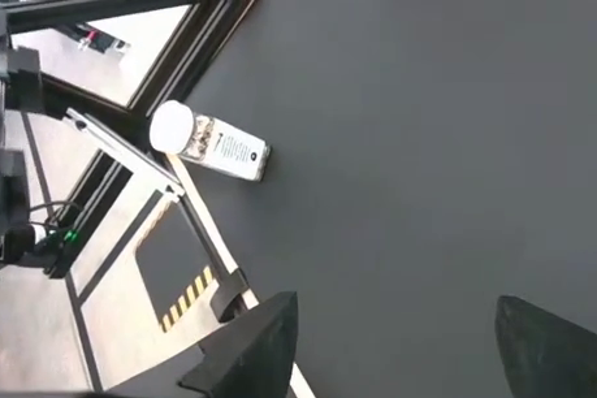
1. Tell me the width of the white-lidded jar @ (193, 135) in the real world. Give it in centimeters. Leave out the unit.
4.4
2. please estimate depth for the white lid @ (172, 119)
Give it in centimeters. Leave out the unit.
36.5
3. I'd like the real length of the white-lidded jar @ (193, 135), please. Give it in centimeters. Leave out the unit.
10.9
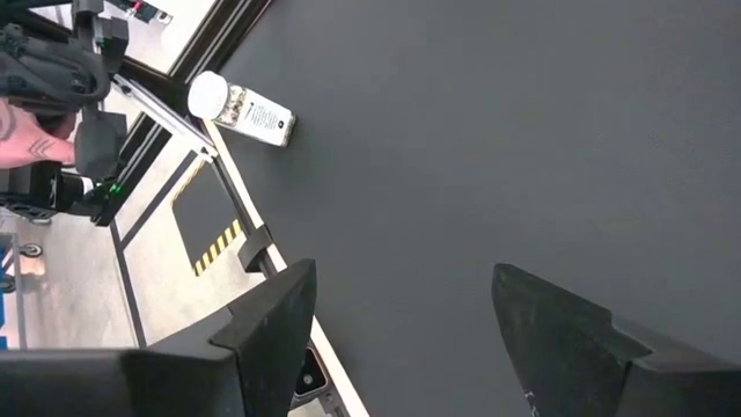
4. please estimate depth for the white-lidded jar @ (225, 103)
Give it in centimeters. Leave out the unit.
35.8
